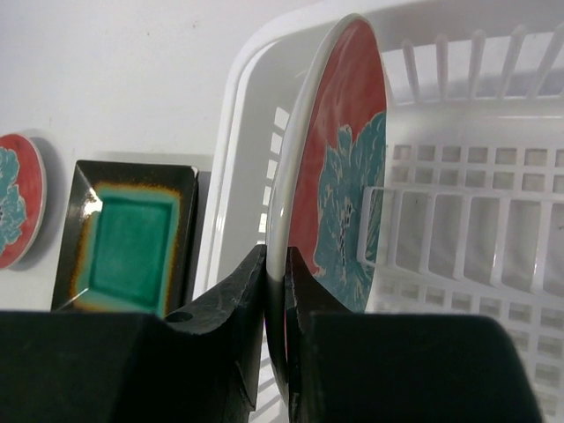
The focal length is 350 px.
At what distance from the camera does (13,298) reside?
53.9cm

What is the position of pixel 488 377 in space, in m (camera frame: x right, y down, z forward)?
(0.018, 0.015, 0.031)

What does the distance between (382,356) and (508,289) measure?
28.2 cm

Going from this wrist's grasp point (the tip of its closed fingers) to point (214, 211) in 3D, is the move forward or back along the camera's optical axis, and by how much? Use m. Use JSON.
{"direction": "forward", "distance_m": 0.068}

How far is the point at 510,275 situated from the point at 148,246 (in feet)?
1.186

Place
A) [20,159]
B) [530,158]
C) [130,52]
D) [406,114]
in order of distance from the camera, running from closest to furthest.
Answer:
1. [530,158]
2. [406,114]
3. [130,52]
4. [20,159]

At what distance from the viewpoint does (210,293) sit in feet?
0.299

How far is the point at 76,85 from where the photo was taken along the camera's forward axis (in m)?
0.529

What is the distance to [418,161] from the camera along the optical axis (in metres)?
0.299

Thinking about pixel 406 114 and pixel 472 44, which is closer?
pixel 472 44

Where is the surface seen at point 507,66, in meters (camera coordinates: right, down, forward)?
(0.141, -0.093, 0.222)

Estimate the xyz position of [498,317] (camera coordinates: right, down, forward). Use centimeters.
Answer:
(15.9, 8.3, 26.1)

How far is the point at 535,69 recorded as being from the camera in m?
0.228

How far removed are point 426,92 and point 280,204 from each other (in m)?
0.211

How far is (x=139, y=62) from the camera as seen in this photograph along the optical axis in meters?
0.473

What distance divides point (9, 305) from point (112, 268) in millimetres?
267

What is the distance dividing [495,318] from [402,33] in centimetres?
21.6

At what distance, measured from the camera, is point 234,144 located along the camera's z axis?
21.7cm

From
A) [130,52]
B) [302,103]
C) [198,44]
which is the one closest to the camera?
[302,103]

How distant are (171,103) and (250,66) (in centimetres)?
25.8

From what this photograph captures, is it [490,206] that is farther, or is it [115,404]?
[490,206]

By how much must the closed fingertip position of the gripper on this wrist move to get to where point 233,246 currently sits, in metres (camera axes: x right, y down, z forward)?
(-0.030, 0.005, 0.073)

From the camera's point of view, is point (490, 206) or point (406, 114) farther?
point (406, 114)

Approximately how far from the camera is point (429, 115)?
0.292 m

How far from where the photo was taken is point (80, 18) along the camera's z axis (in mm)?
543

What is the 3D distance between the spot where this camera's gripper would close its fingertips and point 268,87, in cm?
13.0

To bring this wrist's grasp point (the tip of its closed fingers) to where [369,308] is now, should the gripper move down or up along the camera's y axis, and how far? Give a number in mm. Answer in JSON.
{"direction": "down", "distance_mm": 68}
